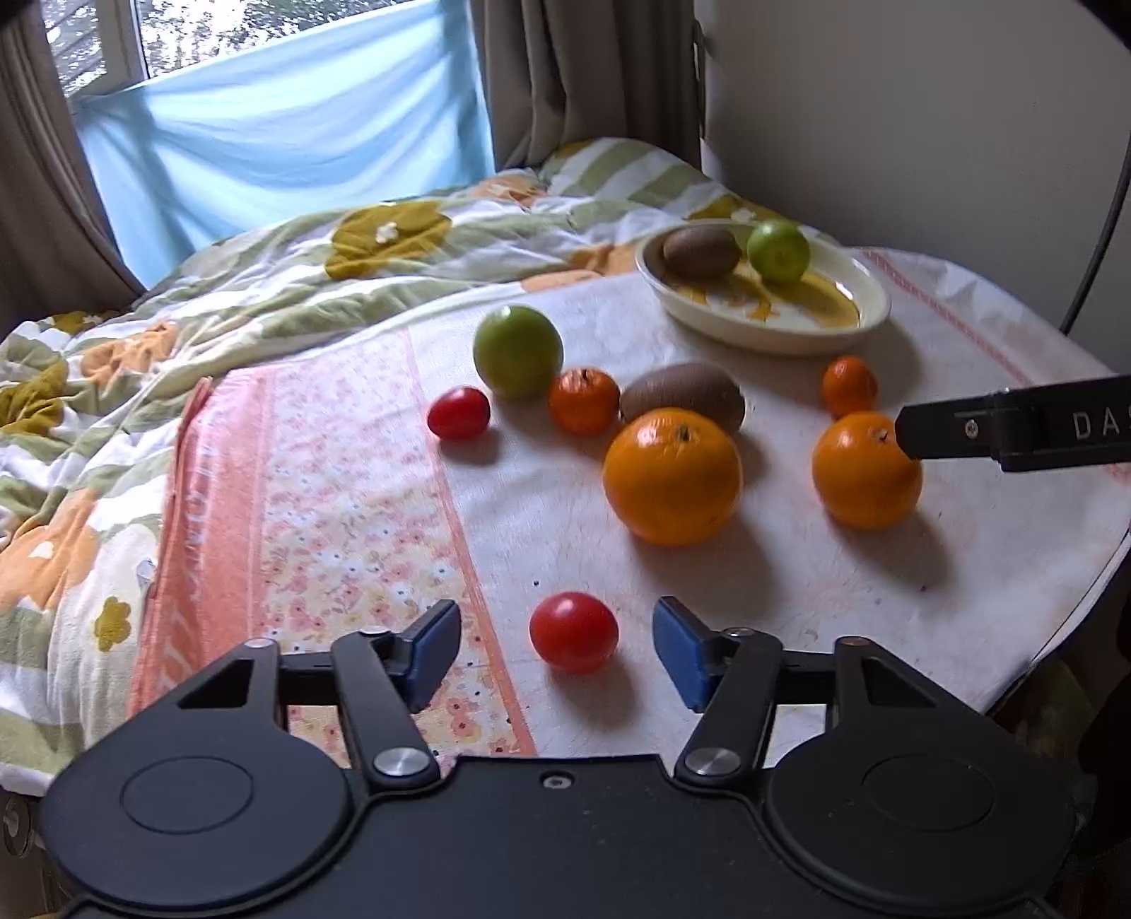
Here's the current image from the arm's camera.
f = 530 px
How wide must the gripper open to fit around the round red tomato located at (575, 633)?
A: 5.3 cm
B: 1.2 cm
C: 3.2 cm
D: 1.9 cm
=> C: 3.2 cm
Before I do anything, I need to know how wide the green fruit located at (516, 352) is.
A: 1.6 cm
B: 5.1 cm
C: 3.4 cm
D: 2.3 cm
=> B: 5.1 cm
Which is further off, the round red tomato located at (575, 633) or the flowered quilt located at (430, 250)?
A: the round red tomato
B: the flowered quilt
=> B: the flowered quilt
The green fruit located at (516, 352) is how far from the camera?
A: 19.1 cm
B: 28.5 cm
=> B: 28.5 cm
